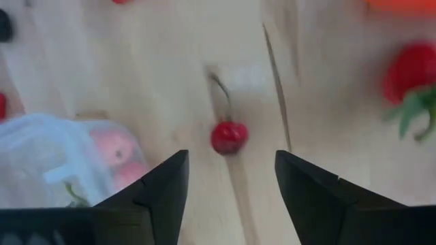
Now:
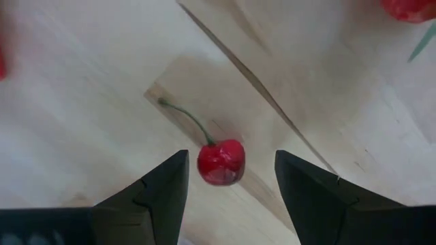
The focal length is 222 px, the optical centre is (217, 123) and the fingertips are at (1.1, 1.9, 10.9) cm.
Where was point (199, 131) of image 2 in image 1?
[225, 107]
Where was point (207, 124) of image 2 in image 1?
[234, 107]
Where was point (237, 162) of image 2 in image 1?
[239, 141]
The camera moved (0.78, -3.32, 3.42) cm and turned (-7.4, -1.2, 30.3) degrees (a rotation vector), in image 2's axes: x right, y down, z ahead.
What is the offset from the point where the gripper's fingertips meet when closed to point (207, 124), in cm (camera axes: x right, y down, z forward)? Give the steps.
Match in image 1: (234, 107)
Lens distortion: small
Corrected for the turn = (234, 107) rotated by (7.4, 1.2, -30.3) degrees = (221, 71)
Shift in y = 71 - 124 = -53 px
Pixels from centre = 71 - 123 = -52 px
Depth = (focal length × move down - pixels from centre × move ahead) / shift = (222 × (-3.32) - (-52) × 3.42) / (-53) = (-737.04 - (-177.84)) / (-53) = -559.2 / (-53) = 10.6 cm
Right of the camera = (x - centre x) × depth / focal length = (207 - 217) × 10.6 / 222 = -0.5 cm
Down from the camera = (y - centre y) × depth / focal length = (124 - 123) × 10.6 / 222 = 0.0 cm
From the fingertips = (right, down, depth) - fingertips = (-0.5, 0.0, 10.6) - (1.1, 1.9, 10.9) = (-1.6, -1.9, -0.3) cm
Between the fingers? no
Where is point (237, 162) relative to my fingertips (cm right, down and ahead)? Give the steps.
Match in image 1: (239, 141)
Lens distortion: small
Corrected for the turn = (239, 141) rotated by (7.4, 1.2, -30.3) degrees = (242, 99)
Shift in y = 99 - 162 = -63 px
Pixels from centre = 99 - 123 = -24 px
Depth = (focal length × move down - pixels from centre × move ahead) / shift = (222 × (-3.32) - (-24) × 3.42) / (-63) = (-737.04 - (-82.08)) / (-63) = -654.96 / (-63) = 10.4 cm
Right of the camera = (x - centre x) × depth / focal length = (237 - 217) × 10.4 / 222 = 0.9 cm
Down from the camera = (y - centre y) × depth / focal length = (162 - 123) × 10.4 / 222 = 1.8 cm
From the fingertips = (right, down, depth) - fingertips = (0.9, 1.8, 10.4) - (1.1, 1.9, 10.9) = (-0.2, -0.1, -0.5) cm
Between the fingers? yes
